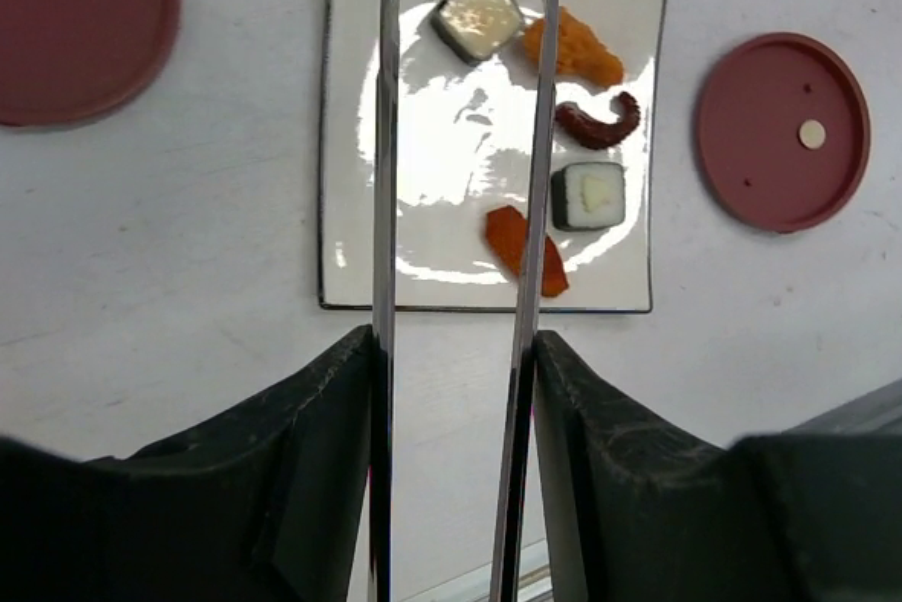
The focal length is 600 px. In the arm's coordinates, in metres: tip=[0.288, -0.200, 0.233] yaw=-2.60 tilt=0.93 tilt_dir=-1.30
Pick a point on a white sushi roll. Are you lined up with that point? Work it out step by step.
White sushi roll: at (588, 188)
Going straight down, the gripper lands at: (351, 305)
Gap right in the image ≈ 0.141 m
Gap up in the image ≈ 0.070 m
Image right, in the arm's axes = (cos(yaw), sin(yaw)) = (cos(-2.60), sin(-2.60)) = (-0.857, -0.516)
Image up, in the arm's axes = (-sin(yaw), cos(yaw)) = (0.516, -0.857)
Move = gap right × image right + gap up × image up = 0.141 × (-0.857, -0.516) + 0.070 × (0.516, -0.857) = (-0.085, -0.133) m
Goal = tip + move = (0.288, -0.200) + (-0.085, -0.133) = (0.203, -0.333) m
Length of the move = √((-0.085)² + (-0.133)²) = 0.158 m
Lined up (within 0.02 m)? 0.158 ≥ 0.02, so no
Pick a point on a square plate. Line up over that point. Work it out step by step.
Square plate: at (466, 116)
Going straight down, the gripper lands at: (351, 305)
Gap right in the image ≈ 0.071 m
Gap up in the image ≈ 0.114 m
Image right, in the arm's axes = (cos(yaw), sin(yaw)) = (cos(-2.60), sin(-2.60)) = (-0.857, -0.516)
Image up, in the arm's axes = (-sin(yaw), cos(yaw)) = (0.516, -0.857)
Move = gap right × image right + gap up × image up = 0.071 × (-0.857, -0.516) + 0.114 × (0.516, -0.857) = (-0.002, -0.134) m
Goal = tip + move = (0.288, -0.200) + (-0.002, -0.134) = (0.286, -0.334) m
Length of the move = √((-0.002)² + (-0.134)²) = 0.134 m
Lined up to begin with (within 0.02 m)? 0.134 ≥ 0.02, so no
